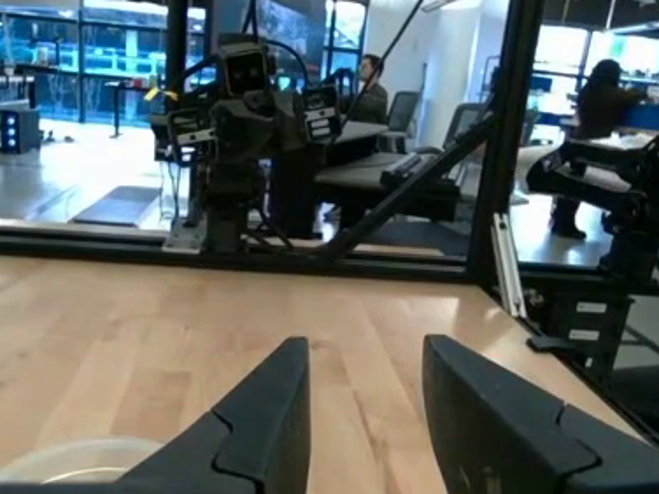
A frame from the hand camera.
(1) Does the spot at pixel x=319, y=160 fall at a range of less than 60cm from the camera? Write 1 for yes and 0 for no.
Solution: 0
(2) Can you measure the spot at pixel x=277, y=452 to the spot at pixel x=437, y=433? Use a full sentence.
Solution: The distance separating the spot at pixel x=277, y=452 and the spot at pixel x=437, y=433 is roughly 40mm.
